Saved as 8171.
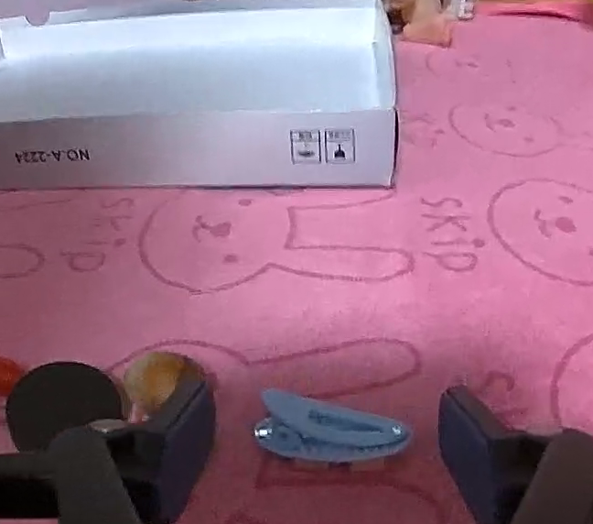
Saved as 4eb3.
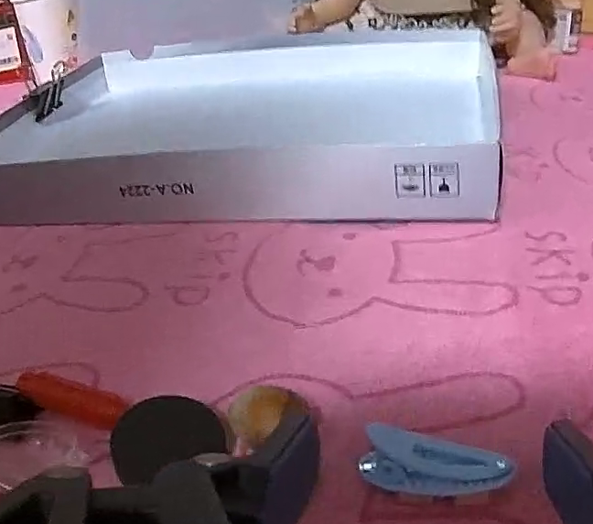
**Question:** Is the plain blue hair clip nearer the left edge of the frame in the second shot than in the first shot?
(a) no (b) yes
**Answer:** a

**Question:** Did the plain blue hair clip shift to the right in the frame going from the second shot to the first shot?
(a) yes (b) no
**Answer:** b

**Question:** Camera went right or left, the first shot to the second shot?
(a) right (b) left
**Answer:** b

